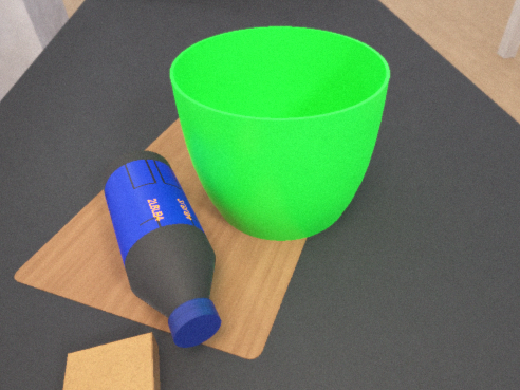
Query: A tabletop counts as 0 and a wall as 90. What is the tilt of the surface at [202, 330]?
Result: 90 deg
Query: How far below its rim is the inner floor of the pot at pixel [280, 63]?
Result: 12 cm
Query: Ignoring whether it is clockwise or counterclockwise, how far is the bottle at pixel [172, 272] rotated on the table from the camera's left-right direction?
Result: 65 deg
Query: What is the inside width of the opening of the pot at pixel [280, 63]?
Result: 16 cm
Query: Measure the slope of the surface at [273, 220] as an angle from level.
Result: 77 deg
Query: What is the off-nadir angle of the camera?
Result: 48 deg
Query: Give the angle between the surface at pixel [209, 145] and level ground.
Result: 89 deg
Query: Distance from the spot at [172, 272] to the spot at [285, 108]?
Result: 22 cm
